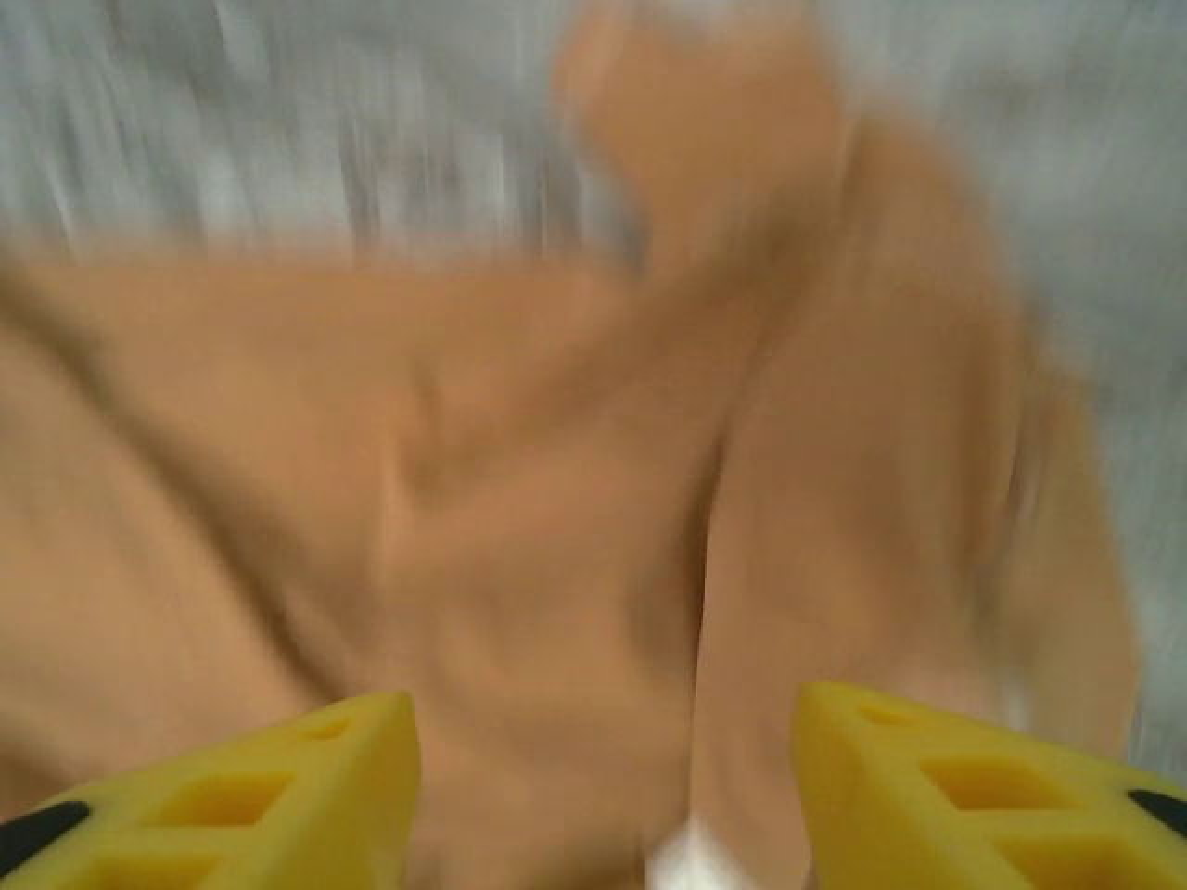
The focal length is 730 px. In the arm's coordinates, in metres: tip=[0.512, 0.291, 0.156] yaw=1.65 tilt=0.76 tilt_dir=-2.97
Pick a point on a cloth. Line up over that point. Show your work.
Cloth: at (583, 501)
Going straight down, the gripper lands at: (638, 698)
Error right in the picture ≈ -0.015 m
Error up in the picture ≈ 0.057 m
Picture right, in the arm's axes = (cos(yaw), sin(yaw)) = (cos(1.65), sin(1.65)) = (-0.079, 0.997)
Picture up, in the arm's axes = (-sin(yaw), cos(yaw)) = (-0.997, -0.079)
Move = error right * picture right + error up * picture up = -0.015 * (-0.079, 0.997) + 0.057 * (-0.997, -0.079) = (-0.056, -0.019) m
Target = tip + move = (0.512, 0.291) + (-0.056, -0.019) = (0.456, 0.272) m
Length of the move = sqrt((-0.056)^2 + (-0.019)^2) = 0.059 m
Lined up before the move (within 0.02 m)? 0.059 >= 0.02, so no
